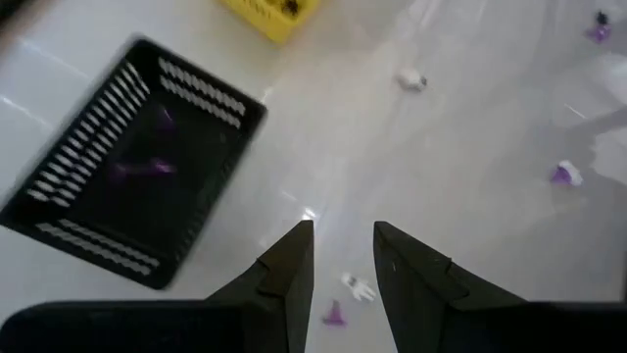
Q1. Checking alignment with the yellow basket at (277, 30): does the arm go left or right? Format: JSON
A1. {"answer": "left"}

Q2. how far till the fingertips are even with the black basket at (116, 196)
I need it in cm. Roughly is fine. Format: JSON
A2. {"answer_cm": 14}

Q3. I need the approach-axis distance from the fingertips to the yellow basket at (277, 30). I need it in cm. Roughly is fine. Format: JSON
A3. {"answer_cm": 23}

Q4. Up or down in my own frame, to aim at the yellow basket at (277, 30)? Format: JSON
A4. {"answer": "up"}

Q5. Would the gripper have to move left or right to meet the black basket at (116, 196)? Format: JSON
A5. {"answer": "left"}

